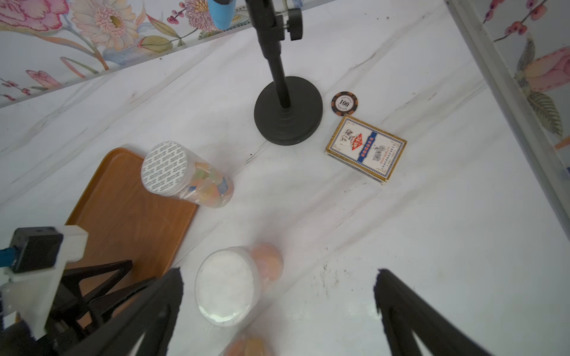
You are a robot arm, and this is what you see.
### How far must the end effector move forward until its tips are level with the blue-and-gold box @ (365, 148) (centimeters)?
19.1

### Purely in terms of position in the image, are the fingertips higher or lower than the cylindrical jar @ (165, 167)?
lower

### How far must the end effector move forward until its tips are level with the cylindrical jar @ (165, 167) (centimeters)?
11.9

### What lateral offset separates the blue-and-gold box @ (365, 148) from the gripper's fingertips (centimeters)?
11.5 to the right

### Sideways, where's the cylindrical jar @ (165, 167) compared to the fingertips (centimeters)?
11.7 to the left

